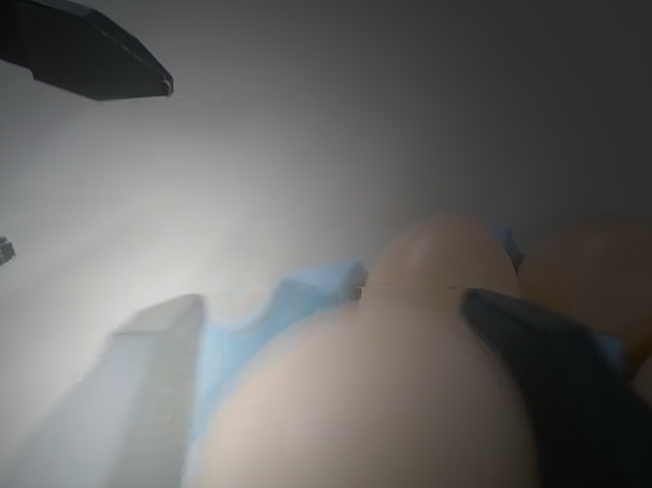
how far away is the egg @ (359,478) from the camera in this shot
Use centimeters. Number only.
6
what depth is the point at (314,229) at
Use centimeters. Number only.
21
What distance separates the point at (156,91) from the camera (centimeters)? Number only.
19
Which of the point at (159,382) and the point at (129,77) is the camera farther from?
point at (129,77)
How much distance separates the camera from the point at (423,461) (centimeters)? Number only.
6
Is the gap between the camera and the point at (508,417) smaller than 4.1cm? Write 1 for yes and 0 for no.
0
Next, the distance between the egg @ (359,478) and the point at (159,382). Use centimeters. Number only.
3
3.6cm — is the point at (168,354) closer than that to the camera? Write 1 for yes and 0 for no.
0
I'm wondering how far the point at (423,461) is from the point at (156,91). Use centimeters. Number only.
16
